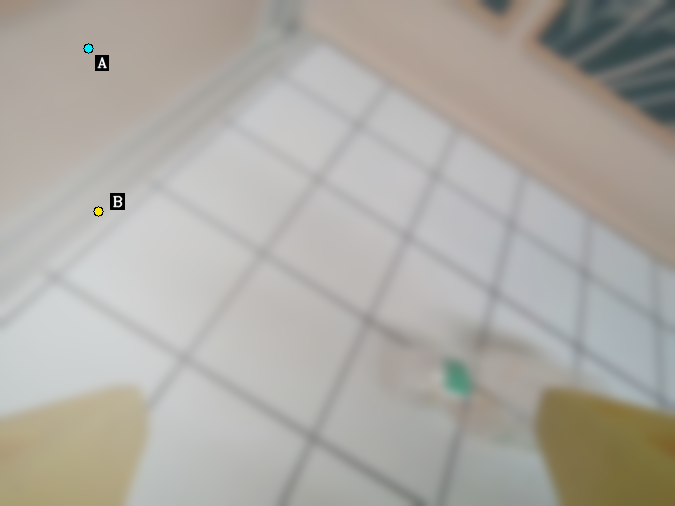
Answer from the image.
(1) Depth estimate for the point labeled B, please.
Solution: Around 301 millimeters.
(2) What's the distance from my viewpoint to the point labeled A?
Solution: Around 289 millimeters.
